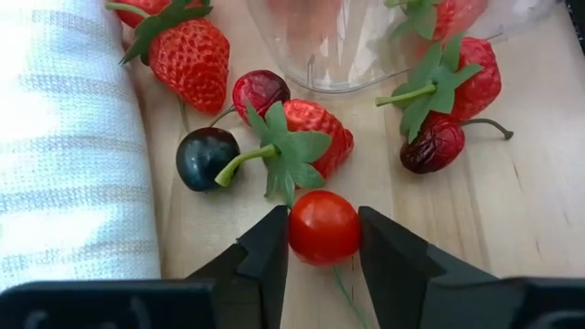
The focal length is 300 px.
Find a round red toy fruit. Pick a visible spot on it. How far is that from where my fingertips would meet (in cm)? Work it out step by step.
Where the fingertips would meet: at (322, 219), depth ≈ 11.0 cm
Round red toy fruit: at (324, 219), depth ≈ 9.5 cm
Ahead = object depth - fingertip depth = 9.5 - 11.0 = -1.5 cm
Right of the fingertips ≈ -0.1 cm
Down from the fingertips ≈ -0.2 cm
Total distance = sqrt(ahead^2 + right^2 + down^2) = sqrt((-1.5)^2 + (-0.1)^2 + (-0.2)^2) = 1.5 cm
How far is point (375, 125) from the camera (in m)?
0.129
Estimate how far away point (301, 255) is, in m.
0.099
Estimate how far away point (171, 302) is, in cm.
3.5
